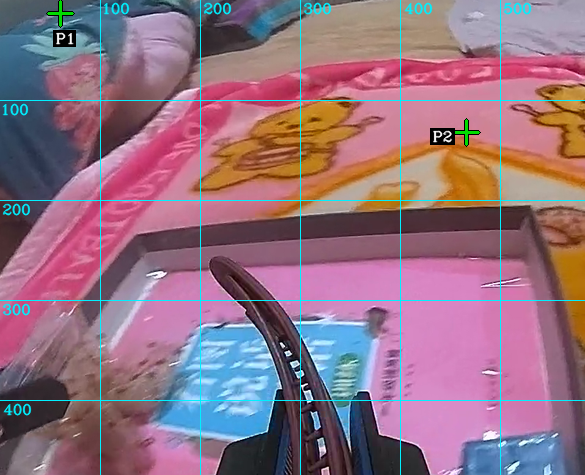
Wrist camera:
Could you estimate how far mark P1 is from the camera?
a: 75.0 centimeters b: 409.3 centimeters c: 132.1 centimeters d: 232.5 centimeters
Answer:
a
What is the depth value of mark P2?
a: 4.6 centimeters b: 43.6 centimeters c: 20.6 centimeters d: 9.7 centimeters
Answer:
b
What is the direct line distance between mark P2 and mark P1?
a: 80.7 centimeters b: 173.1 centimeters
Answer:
a
